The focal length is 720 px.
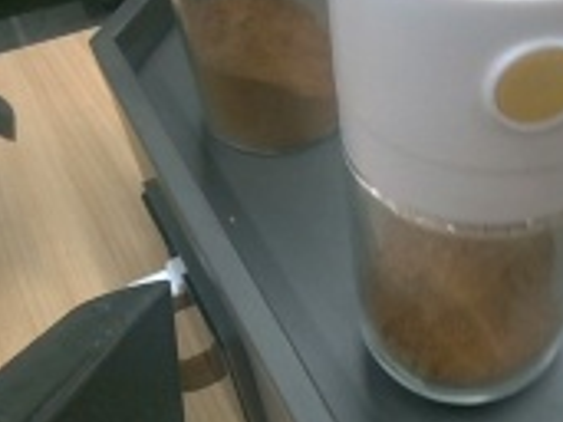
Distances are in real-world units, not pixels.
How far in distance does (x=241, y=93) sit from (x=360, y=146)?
12.6cm

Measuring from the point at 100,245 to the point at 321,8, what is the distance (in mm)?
242

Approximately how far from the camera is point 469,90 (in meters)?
0.11

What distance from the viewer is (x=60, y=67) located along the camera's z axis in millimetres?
557

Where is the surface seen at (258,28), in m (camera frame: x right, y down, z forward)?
(-0.006, -0.058, 0.238)

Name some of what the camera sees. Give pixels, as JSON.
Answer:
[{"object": "white-capped glass spice jar", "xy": [488, 136]}]

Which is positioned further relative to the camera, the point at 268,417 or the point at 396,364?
the point at 268,417

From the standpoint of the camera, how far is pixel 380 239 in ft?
0.51

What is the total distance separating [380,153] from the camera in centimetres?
13.4

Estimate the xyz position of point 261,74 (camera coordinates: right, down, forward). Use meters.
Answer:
(-0.005, -0.046, 0.252)

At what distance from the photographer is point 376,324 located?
0.18 meters

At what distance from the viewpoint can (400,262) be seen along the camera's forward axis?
0.506 feet

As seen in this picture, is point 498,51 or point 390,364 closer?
point 498,51

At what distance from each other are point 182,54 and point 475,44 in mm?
239

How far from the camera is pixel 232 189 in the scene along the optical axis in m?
0.27

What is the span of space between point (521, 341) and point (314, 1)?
0.424 feet

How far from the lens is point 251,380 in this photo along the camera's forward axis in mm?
257

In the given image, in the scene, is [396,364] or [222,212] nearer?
[396,364]
